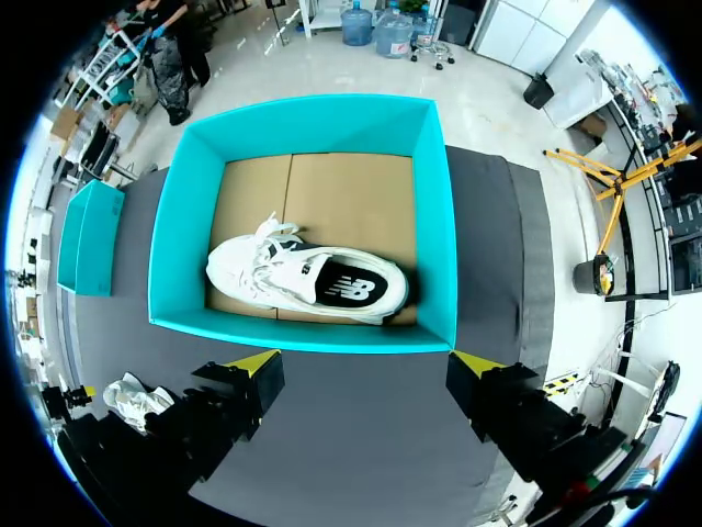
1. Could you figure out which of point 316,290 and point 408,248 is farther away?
Point 408,248
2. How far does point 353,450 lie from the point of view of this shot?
12.4 inches
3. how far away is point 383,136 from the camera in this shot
12.2 inches
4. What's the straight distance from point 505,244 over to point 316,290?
12.8 inches
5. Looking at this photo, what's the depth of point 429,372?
13.1 inches
